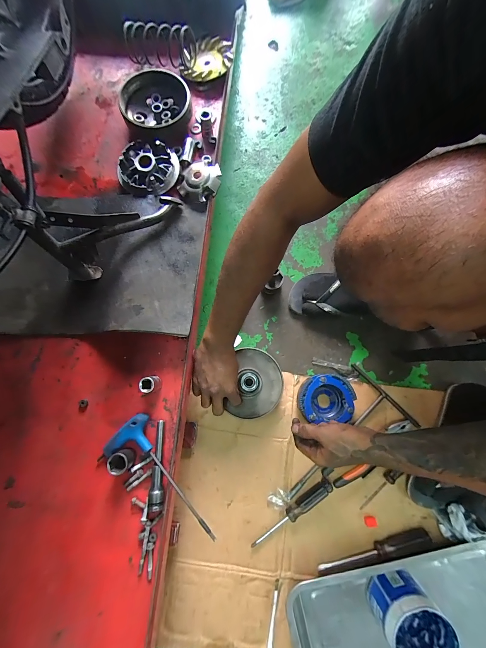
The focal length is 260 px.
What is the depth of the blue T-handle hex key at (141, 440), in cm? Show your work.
Endpoints: (102, 451), (215, 537)
Actual span ≈ 21.0 cm
Apparent span = √((215 − 102)² + (537 − 451)²) = 142 px
Depth = focal length × actual span ÷ apparent span = 260 × 21.0 ÷ 142 = 38.5 cm
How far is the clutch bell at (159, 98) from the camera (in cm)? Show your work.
Endpoints: (118, 98), (191, 98)
Actual span ≈ 14.2 cm
Apparent span = 191 − 118 = 73 px
Depth = focal length × actual span ÷ apparent span = 260 × 14.2 ÷ 73 = 50.6 cm
